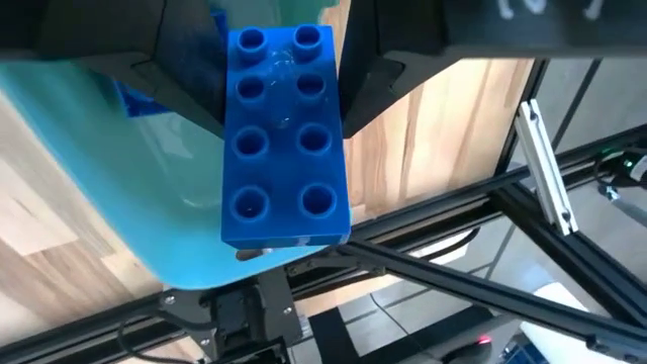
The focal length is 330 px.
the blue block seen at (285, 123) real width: 3.1 cm
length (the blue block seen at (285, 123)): 6.3 cm
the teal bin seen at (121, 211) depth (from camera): 18.4 cm
